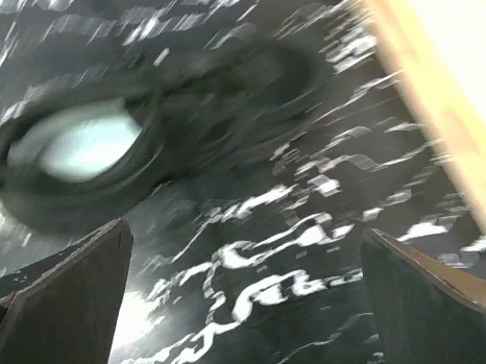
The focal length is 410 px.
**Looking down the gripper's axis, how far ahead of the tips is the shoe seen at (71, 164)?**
11.3cm.

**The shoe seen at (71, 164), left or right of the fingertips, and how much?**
12.0cm to the left.

